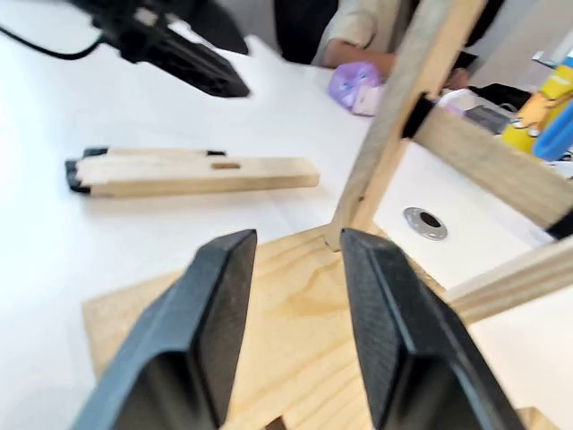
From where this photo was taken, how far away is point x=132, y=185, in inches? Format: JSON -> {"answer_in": 10.0}
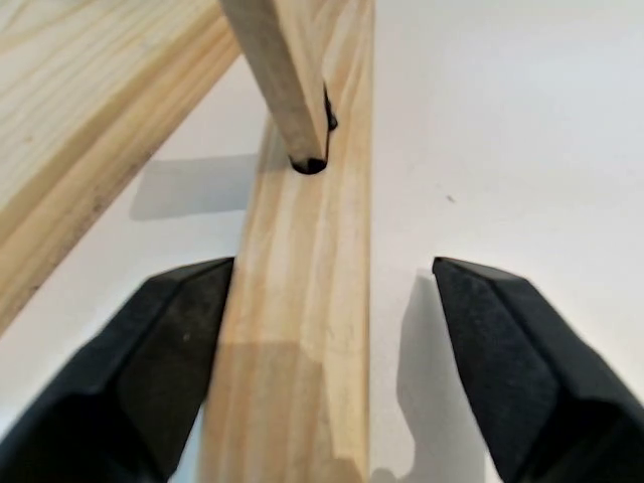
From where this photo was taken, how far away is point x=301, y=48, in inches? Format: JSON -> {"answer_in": 2.6}
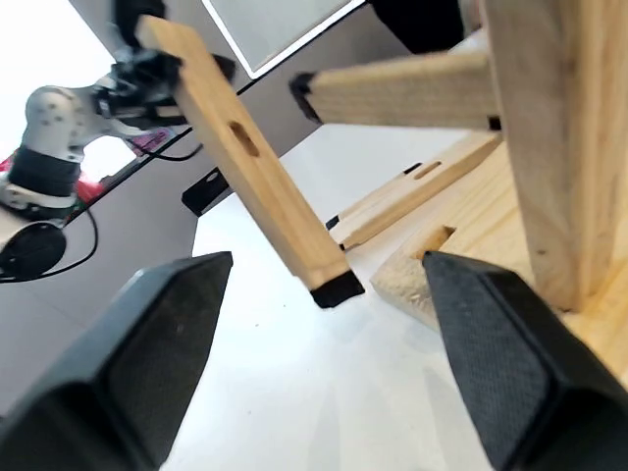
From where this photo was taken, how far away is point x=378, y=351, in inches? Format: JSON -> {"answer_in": 7.9}
